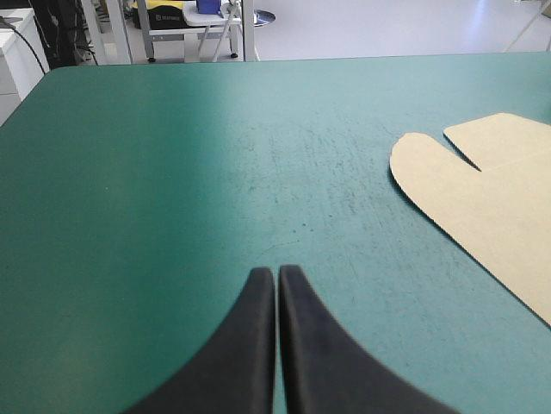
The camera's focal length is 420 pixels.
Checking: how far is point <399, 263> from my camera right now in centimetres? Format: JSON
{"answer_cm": 36.9}
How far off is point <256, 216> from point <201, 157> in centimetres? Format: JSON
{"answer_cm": 12.4}
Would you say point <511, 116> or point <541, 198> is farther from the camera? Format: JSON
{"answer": "point <511, 116>"}
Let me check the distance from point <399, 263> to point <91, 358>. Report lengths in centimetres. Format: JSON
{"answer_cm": 25.1}
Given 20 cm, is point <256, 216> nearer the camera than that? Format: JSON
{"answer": false}
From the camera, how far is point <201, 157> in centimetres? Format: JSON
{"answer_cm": 50.1}
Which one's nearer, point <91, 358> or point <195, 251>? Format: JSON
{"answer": "point <91, 358>"}
